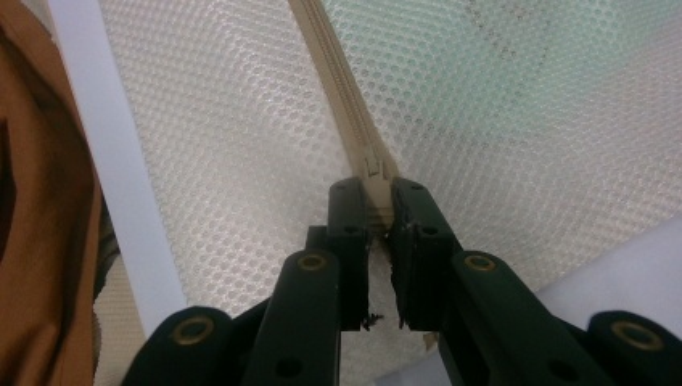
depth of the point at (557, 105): 0.146 m
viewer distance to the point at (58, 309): 0.189 m
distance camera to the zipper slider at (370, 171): 0.110 m
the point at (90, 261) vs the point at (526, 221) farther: the point at (90, 261)
